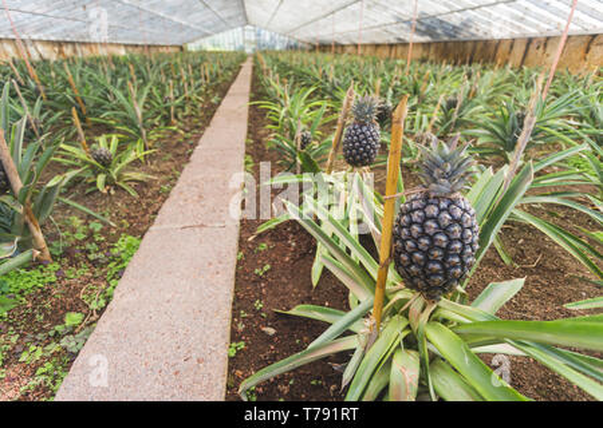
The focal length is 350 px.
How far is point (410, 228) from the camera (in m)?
0.56
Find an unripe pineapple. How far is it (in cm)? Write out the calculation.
Location: (437, 225)
Edge pixels: (429, 298), (453, 138)
Apparent size = sqrt((453 - 429)^2 + (298 - 138)^2) = 162 px
True size ≈ 25.7 cm
Distance = focal length * true size / apparent size = 350 * 25.7 / 162 = 55.5 cm
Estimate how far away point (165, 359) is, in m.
0.79
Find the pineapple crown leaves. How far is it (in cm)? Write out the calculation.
Location: (445, 167)
Edge pixels: (440, 195), (453, 137)
Apparent size = sqrt((453 - 440)^2 + (195 - 137)^2) = 59 px
True size ≈ 9.4 cm
Distance = focal length * true size / apparent size = 350 * 9.4 / 59 = 55.8 cm
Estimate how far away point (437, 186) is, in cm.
53.4
